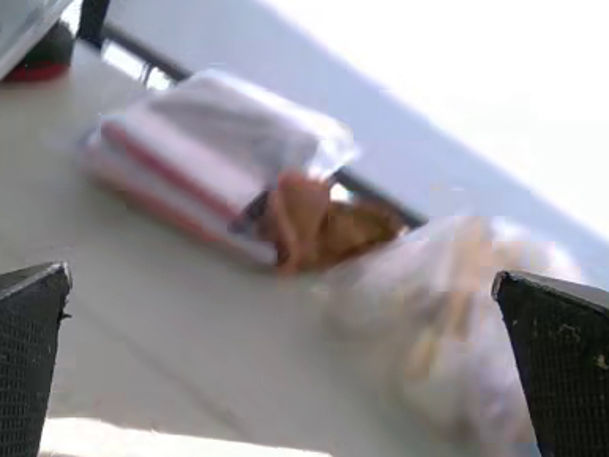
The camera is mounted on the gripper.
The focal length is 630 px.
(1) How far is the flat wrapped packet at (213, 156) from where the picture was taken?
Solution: I'd say 64.4 cm.
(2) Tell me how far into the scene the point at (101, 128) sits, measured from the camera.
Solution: 59.8 cm from the camera.
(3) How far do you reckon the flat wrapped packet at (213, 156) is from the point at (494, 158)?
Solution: Somewhere around 43.6 cm.
